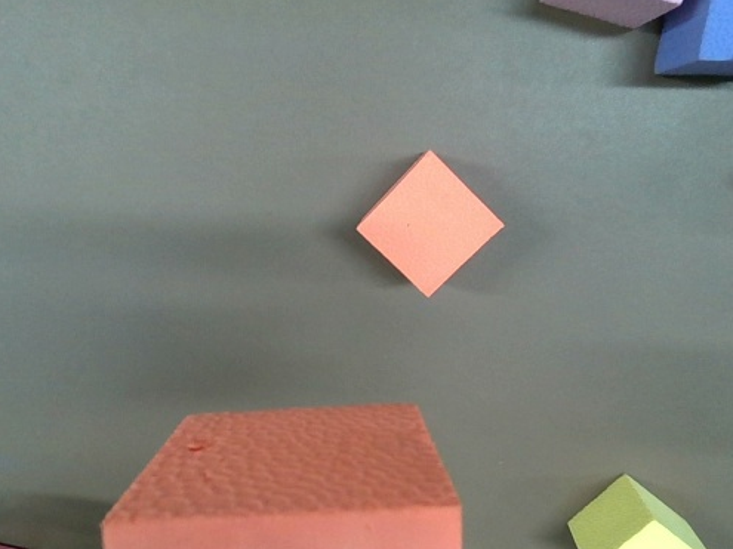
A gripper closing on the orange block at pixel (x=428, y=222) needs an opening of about 0.058 m.
